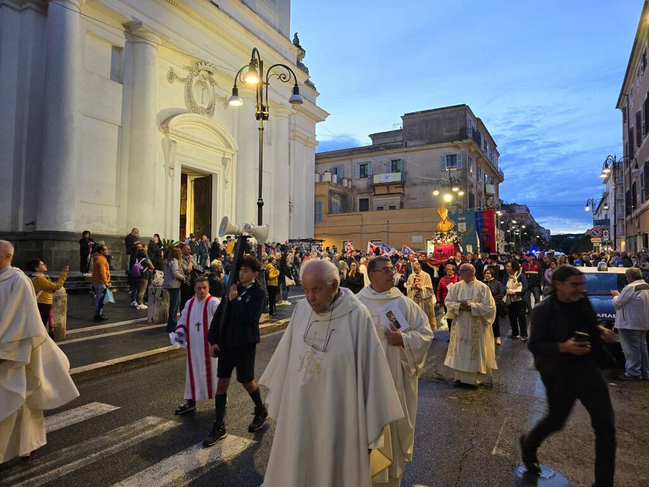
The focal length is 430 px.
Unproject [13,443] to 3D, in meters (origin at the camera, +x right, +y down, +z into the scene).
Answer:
(-2.77, 1.78, 3.84)

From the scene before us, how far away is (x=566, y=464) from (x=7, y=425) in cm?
494

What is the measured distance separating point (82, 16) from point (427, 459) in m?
17.9

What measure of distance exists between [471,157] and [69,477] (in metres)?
45.4

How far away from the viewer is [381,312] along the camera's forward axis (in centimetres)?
384

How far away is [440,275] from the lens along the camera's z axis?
54.8ft

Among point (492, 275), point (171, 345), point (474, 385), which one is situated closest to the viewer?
point (474, 385)

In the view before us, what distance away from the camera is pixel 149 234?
1766cm

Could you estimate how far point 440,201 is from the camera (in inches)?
1720

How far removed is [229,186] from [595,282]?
18132 millimetres

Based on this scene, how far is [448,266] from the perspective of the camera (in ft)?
31.1

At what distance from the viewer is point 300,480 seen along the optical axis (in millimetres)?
2623

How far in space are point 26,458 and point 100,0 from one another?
1708 cm

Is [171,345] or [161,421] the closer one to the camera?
[161,421]

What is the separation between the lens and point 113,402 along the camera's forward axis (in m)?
5.39

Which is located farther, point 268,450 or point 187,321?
point 187,321

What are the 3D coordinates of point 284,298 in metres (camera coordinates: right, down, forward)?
(-1.40, 1.90, 14.95)

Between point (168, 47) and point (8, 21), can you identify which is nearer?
point (8, 21)

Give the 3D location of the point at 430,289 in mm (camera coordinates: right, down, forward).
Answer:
(2253, 981, 9203)

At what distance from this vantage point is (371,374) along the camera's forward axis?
8.71 feet

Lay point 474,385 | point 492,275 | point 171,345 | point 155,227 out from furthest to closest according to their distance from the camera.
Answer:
point 155,227
point 492,275
point 171,345
point 474,385

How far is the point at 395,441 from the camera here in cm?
319

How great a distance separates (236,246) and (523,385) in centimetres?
468
